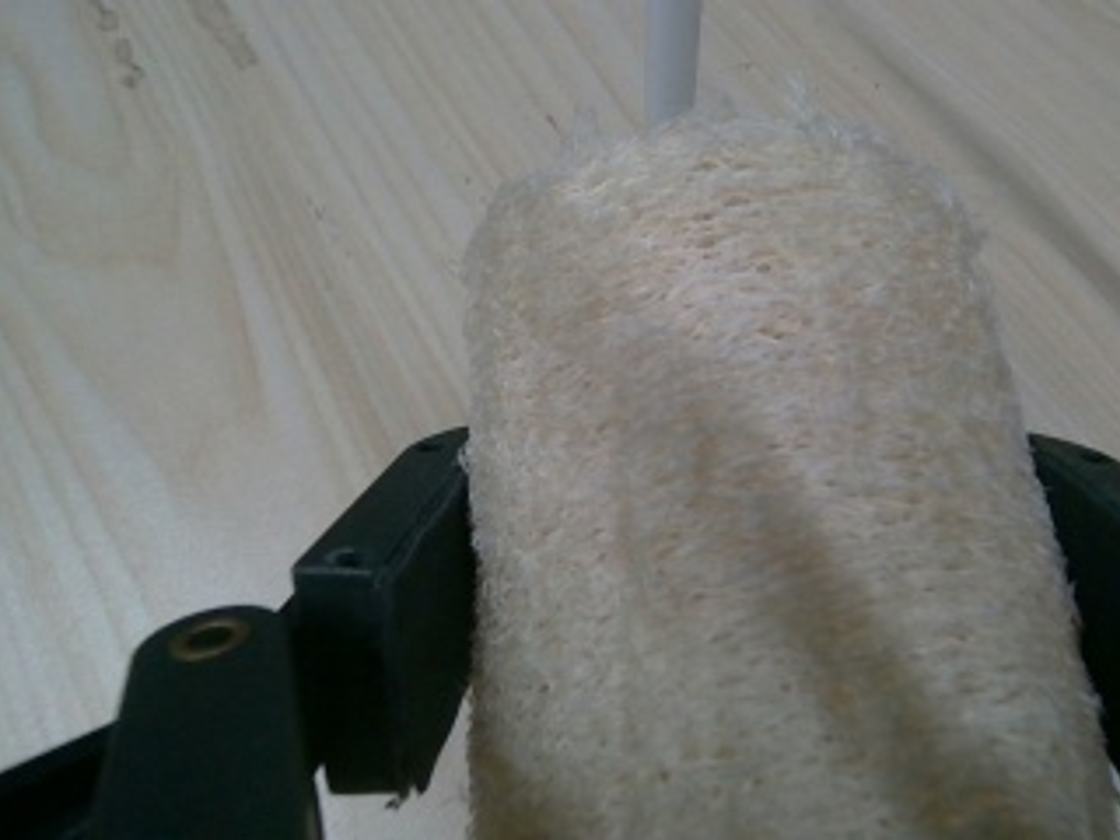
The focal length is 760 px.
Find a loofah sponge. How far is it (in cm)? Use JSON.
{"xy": [775, 656], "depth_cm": 6.1}
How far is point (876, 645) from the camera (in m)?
0.061
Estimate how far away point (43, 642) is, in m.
0.133
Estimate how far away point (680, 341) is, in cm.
6.9
